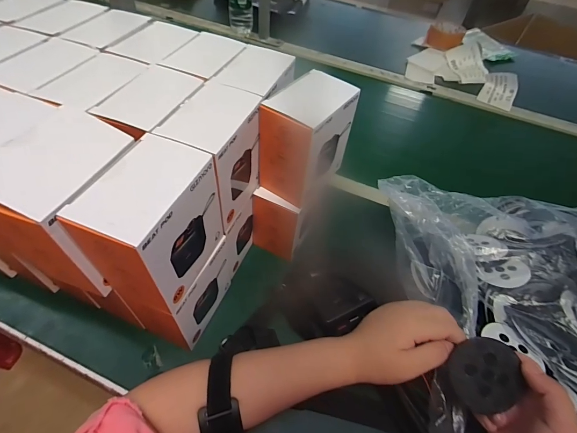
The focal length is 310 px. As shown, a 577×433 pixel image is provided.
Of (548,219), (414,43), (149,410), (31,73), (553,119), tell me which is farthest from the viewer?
(414,43)

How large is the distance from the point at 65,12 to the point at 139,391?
453 millimetres

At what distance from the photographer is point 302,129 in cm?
29.7

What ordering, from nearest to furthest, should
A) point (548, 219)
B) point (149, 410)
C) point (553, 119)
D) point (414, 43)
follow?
point (149, 410) → point (548, 219) → point (553, 119) → point (414, 43)

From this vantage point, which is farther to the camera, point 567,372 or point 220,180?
point 567,372

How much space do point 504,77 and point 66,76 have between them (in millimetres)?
935

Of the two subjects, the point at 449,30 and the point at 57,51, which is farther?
the point at 449,30

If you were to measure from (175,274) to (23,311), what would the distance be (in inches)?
10.65

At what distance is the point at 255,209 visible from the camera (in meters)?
0.404

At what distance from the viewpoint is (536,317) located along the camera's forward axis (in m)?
0.363

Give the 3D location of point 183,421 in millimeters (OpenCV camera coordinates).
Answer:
(-90, 176, 270)

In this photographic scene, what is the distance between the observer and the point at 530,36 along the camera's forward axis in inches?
54.37

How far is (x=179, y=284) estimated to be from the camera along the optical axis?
27.6cm

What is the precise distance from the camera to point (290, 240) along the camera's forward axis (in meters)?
0.417

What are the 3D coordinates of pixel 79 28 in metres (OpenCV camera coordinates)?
(-0.245, -0.220, 0.368)

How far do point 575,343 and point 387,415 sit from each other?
21.9 centimetres

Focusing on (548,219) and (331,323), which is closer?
(331,323)

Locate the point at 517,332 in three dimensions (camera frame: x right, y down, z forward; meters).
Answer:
(0.255, 0.129, 0.351)

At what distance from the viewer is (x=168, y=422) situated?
26.9cm

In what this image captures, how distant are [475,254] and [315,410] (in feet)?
0.888

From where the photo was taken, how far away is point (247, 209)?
0.391 m

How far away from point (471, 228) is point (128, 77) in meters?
0.491

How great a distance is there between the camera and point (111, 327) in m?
0.379
